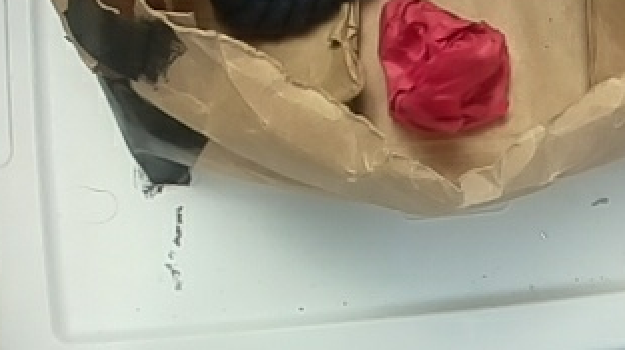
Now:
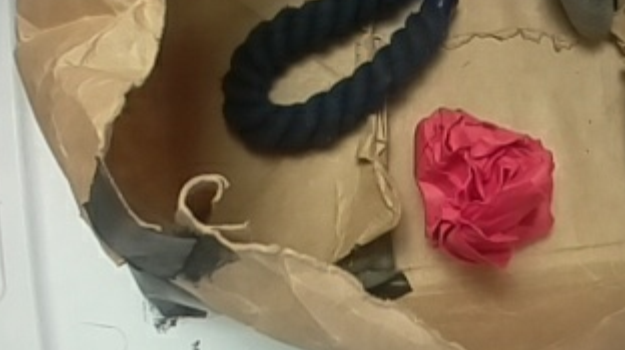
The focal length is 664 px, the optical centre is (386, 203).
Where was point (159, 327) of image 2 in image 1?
[147, 192]
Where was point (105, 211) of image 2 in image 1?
[78, 7]
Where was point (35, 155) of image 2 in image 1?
[44, 37]
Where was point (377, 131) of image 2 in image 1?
[348, 17]
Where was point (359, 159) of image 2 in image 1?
[330, 41]
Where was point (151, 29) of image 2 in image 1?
out of view
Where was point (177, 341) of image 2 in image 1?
[163, 205]
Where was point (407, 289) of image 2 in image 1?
hidden
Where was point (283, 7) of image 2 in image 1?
out of view
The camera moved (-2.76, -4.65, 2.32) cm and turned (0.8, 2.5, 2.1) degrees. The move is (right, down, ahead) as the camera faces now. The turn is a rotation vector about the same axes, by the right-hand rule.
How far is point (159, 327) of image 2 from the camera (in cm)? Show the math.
In image 1: (147, 192)
Lens distortion: small
With the camera's turn undone = (147, 192) rotated by (-0.8, -2.5, -2.1) degrees = (114, 211)
Shift in y = 211 − 327 = -116 px
Pixels from centre = 211 − 203 = 8 px
Depth = (focal length × move down − pixels from centre × move ahead) / shift = (664 × (-4.65) − 8 × 2.32) / (-116) = (-3087.6 − 18.56) / (-116) = -3106.16 / (-116) = 26.8 cm
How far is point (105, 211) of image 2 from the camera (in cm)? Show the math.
In image 1: (78, 7)
Lens distortion: too large to triangulate
Depth ≈ 14.0 cm
